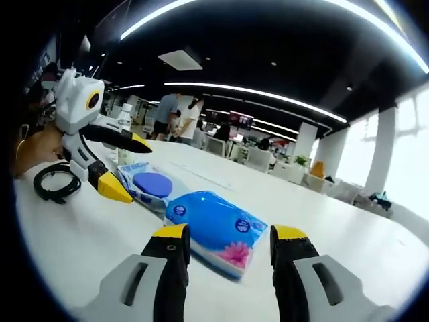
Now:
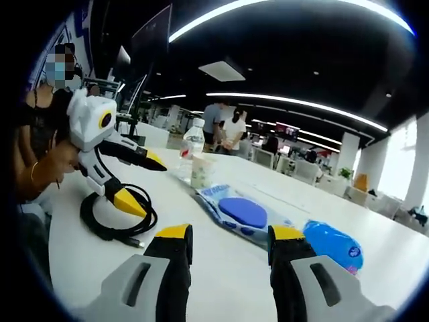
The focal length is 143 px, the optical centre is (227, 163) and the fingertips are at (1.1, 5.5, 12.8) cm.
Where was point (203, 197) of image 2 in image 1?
[120, 172]
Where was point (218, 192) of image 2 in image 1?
[137, 168]
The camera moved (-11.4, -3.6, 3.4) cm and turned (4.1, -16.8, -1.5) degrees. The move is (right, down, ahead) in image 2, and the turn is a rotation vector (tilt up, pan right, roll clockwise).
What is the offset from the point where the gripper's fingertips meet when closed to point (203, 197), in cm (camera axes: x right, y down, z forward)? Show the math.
Match in image 1: (120, 172)
Lens distortion: too large to triangulate
Estimated depth ≈ 29.1 cm
Right of the camera ≈ -5.1 cm
Down from the camera ≈ 7.2 cm
Offset = (right, down, depth) − fingertips = (-5.1, 7.2, 29.1) − (1.1, 5.5, 12.8) = (-6.2, 1.7, 16.3) cm
Between the fingers? no
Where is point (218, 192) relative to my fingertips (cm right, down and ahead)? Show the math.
Match in image 1: (137, 168)
Lens distortion: too large to triangulate
Estimated depth ≈ 33.6 cm
Right of the camera ≈ -2.3 cm
Down from the camera ≈ 6.9 cm
Offset = (right, down, depth) − fingertips = (-2.3, 6.9, 33.6) − (1.1, 5.5, 12.8) = (-3.4, 1.4, 20.8) cm
Between the fingers? no
